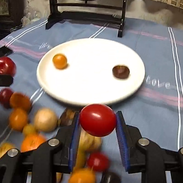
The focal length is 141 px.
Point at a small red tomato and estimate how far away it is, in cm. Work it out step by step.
Position in the image: (97, 119)
Edge pixels: (79, 120), (116, 120)
Apparent size = 116 − 79 = 37 px
Physical size ≈ 2.9 cm
Distance from the camera = focal length × physical size ÷ apparent size = 141 × 2.9 ÷ 37 = 11.1 cm
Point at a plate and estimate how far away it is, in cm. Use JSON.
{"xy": [133, 86], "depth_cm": 28.4}
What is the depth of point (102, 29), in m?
0.59
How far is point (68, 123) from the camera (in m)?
0.22
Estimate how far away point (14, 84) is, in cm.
31.2
